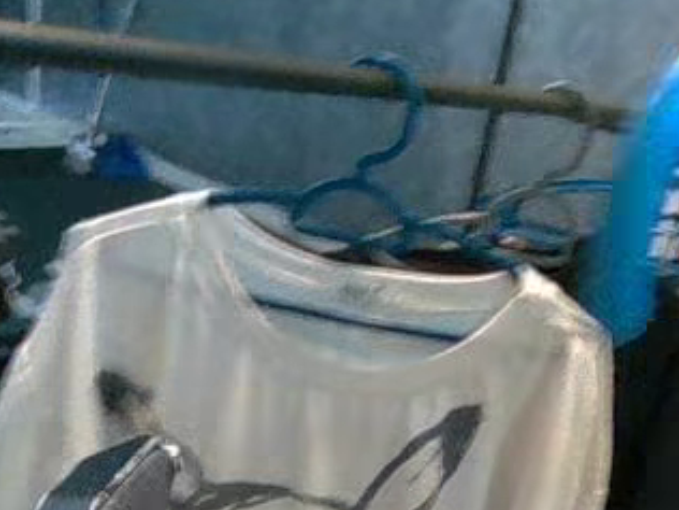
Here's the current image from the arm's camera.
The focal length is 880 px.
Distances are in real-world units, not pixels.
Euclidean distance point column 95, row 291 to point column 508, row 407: 0.260 metres
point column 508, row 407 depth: 0.529 metres
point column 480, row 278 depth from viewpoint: 0.519 metres
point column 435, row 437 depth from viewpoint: 0.526 metres
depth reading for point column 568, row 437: 0.526 metres
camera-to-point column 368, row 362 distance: 0.520 metres
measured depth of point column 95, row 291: 0.523 metres
